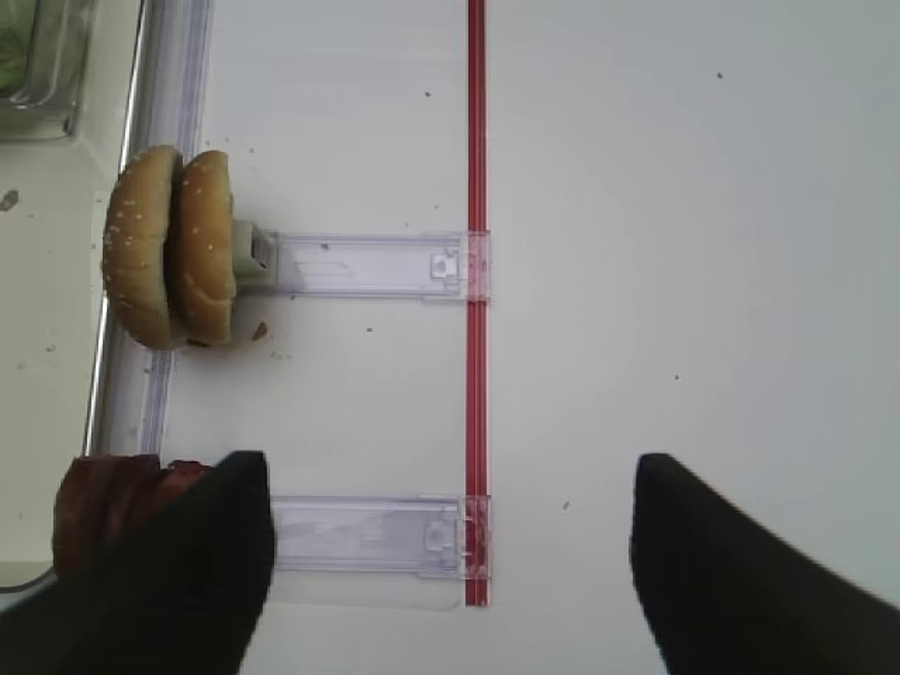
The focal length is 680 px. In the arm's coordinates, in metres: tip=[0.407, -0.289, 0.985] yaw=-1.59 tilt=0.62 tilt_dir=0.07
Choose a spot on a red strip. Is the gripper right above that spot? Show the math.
Red strip: at (476, 348)
Going straight down, the gripper lands at: (477, 490)
Offset right in the picture ≈ 0.000 m
Offset up in the picture ≈ 0.073 m
Picture right, in the arm's axes = (cos(yaw), sin(yaw)) = (cos(-1.59), sin(-1.59)) = (-0.019, -1.000)
Picture up, in the arm's axes = (-sin(yaw), cos(yaw)) = (1.000, -0.019)
Move = offset right * picture right + offset up * picture up = 0.000 * (-0.019, -1.000) + 0.073 * (1.000, -0.019) = (0.073, -0.001) m
New position = tip + move = (0.407, -0.289) + (0.073, -0.001) = (0.480, -0.290) m
Length of the move = sqrt(0.073^2 + (-0.001)^2) = 0.073 m
Lined up (within 0.02 m)? 0.073 >= 0.02, so no
